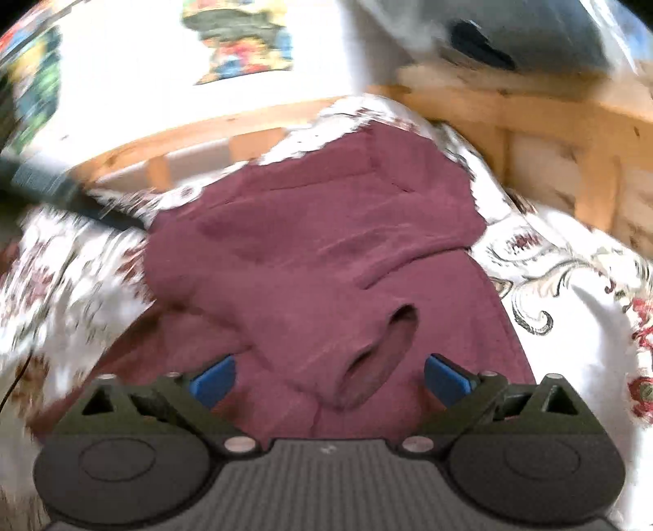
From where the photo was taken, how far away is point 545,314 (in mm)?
148

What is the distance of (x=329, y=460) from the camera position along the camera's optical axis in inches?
2.02

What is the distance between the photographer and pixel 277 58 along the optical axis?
53.7 centimetres

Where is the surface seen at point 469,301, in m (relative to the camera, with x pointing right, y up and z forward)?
(0.094, -0.011, 0.191)

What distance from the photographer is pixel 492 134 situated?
1.148 feet

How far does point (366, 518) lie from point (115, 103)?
2.661ft

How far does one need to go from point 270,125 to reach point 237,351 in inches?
19.70

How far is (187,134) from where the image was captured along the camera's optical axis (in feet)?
1.694

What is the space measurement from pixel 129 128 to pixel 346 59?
0.530 m

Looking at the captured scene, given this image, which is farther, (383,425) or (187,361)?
(187,361)

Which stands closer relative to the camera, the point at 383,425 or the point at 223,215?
the point at 383,425

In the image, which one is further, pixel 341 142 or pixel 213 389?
pixel 341 142

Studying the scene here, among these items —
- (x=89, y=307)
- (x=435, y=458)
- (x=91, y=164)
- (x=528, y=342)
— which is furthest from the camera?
(x=91, y=164)

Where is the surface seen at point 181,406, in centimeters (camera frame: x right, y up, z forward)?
(-3.9, -3.2, 6.8)

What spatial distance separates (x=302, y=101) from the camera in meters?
0.544

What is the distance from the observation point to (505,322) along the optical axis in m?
0.161

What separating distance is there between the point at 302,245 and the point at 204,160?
0.408 m

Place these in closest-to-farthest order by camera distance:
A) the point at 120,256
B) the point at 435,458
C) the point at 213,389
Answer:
1. the point at 435,458
2. the point at 213,389
3. the point at 120,256

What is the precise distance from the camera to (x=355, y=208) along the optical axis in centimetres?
34.7

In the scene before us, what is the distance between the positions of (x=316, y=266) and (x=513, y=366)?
0.199 m

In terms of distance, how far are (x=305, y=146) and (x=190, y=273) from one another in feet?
1.023

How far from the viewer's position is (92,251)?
429mm

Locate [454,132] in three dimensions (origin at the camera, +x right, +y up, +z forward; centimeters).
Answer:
(19.5, 23.9, 40.7)
